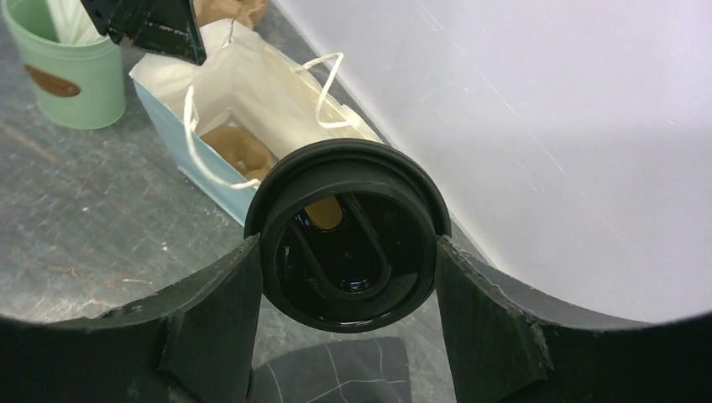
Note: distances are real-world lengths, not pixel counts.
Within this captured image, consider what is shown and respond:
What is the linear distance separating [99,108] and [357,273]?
1.714 feet

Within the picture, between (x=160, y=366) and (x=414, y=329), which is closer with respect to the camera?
(x=160, y=366)

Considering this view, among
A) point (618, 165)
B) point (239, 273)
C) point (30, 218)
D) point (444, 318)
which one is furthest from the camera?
point (618, 165)

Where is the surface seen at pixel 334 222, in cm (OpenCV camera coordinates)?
(-0.8, 0.8, 14.5)

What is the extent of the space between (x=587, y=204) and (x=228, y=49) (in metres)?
0.62

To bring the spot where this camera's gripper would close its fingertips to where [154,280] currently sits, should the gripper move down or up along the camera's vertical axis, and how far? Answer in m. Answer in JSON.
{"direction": "down", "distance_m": 0.085}

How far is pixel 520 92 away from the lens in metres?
0.62

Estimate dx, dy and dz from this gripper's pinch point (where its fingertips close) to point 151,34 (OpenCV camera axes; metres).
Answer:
(-0.161, -0.151, 0.139)

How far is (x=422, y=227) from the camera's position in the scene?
13.8 cm

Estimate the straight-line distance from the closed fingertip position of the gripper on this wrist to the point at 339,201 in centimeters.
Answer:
2.0

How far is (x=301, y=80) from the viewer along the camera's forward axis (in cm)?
36.2

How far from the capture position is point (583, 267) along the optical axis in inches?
26.87

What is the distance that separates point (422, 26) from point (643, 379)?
721 mm

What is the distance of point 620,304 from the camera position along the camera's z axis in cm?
67.1

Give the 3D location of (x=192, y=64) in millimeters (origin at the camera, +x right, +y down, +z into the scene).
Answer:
(-155, -133, 346)

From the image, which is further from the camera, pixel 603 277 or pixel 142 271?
pixel 603 277

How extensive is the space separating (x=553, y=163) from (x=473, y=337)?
2.081 ft

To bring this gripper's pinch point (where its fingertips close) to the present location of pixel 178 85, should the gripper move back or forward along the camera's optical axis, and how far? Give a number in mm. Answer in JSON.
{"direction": "forward", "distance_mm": 203}

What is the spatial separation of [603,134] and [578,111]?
0.05 meters

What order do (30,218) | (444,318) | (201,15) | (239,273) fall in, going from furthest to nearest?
1. (201,15)
2. (30,218)
3. (444,318)
4. (239,273)

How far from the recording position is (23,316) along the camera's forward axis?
40.2 cm

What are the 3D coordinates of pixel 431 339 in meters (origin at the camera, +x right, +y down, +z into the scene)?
(0.135, 0.239, 0.633)

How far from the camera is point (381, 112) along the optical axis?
0.81 metres

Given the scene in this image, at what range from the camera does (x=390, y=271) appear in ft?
0.48

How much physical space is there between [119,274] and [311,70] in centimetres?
53.9

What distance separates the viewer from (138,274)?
470 mm

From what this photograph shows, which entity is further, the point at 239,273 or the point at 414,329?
the point at 414,329
